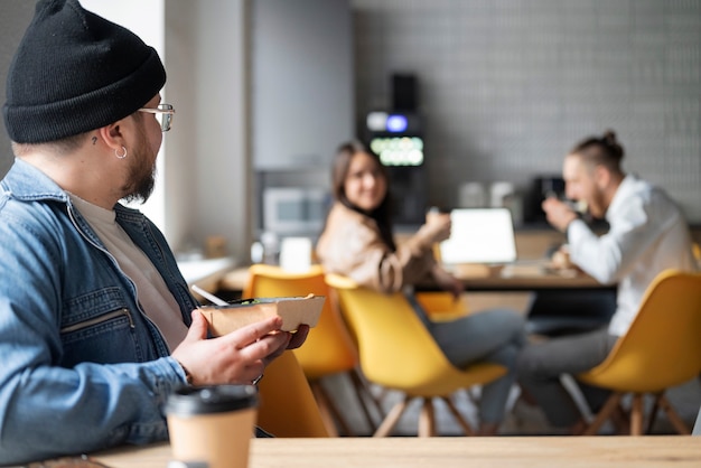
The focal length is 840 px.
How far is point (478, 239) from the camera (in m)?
4.379
